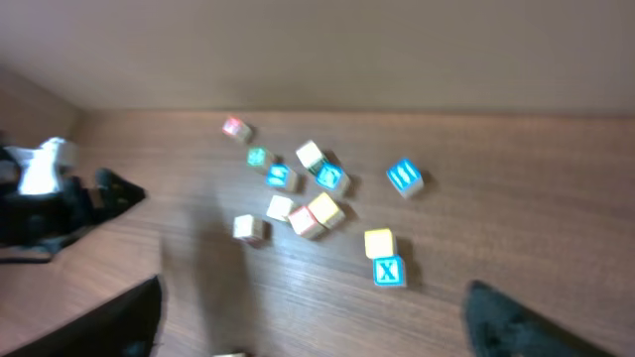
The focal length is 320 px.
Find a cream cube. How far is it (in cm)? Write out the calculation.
Pixel: (380, 241)
Edge pixels: (365, 245), (395, 241)
Span in the image = √((395 - 365)² + (245 - 241)²) = 30 px
Physical span ≈ 3.3 cm
Distance = focal length × physical span / span in the image = 320 × 3.3 / 30 = 35.2 cm
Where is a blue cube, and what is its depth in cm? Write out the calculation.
Pixel: (389, 267)
Edge pixels: (373, 271), (405, 271)
Span in the image = 405 - 373 = 32 px
Physical span ≈ 3.4 cm
Distance = focal length × physical span / span in the image = 320 × 3.4 / 32 = 34.0 cm
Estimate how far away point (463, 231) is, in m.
0.362
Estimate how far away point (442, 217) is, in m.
0.377
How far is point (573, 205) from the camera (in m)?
0.330
